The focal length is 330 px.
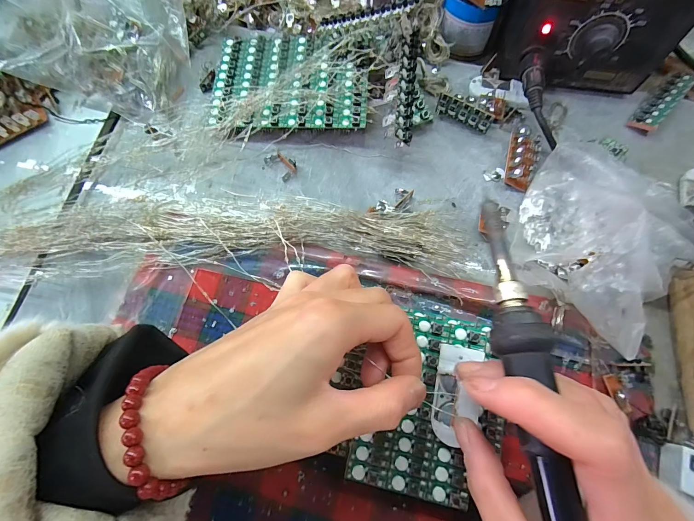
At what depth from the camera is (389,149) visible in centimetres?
27.2

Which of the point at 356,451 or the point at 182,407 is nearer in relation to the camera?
the point at 182,407

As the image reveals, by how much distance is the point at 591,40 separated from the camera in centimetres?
24.1

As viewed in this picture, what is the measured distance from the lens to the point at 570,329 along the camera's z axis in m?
0.22

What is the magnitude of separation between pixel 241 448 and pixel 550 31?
33.1 cm

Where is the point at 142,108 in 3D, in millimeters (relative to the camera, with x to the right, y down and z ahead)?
(-170, -126, 273)

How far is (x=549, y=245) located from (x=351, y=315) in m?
0.18

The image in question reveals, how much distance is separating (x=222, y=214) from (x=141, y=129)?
11.3 cm

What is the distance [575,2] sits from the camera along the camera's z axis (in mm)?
229

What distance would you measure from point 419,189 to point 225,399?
0.21 metres

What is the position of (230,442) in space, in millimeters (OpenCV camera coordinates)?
(-40, 63, 113)

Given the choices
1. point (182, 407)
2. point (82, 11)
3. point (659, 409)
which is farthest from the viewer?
point (82, 11)

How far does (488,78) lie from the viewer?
28.5 cm

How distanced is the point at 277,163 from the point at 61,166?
6.86 inches

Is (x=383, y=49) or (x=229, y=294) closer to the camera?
(x=229, y=294)

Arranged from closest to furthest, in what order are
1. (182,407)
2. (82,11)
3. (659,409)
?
(182,407) < (659,409) < (82,11)

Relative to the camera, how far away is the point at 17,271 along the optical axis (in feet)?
0.80

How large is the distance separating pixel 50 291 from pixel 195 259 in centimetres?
11.0

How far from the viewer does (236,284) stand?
0.792 feet

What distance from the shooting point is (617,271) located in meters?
0.19

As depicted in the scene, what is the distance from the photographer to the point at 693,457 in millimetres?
189

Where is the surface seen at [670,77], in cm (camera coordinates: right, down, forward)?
(27.5, -15.6, 27.9)

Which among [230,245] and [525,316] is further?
[230,245]
